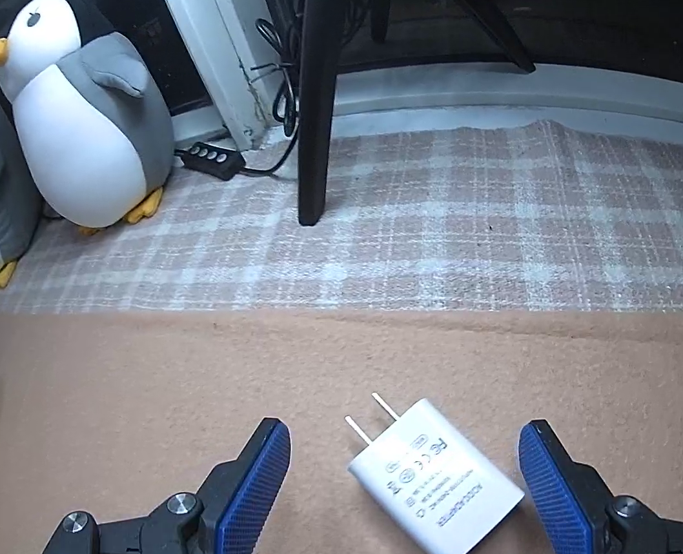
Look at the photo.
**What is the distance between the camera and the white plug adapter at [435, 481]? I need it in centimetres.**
10.7

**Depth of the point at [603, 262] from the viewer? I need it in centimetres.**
15.9

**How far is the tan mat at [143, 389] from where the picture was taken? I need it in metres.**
0.189

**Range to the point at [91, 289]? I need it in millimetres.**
262

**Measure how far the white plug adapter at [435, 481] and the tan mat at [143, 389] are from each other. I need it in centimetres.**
15.8

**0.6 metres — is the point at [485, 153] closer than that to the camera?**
yes

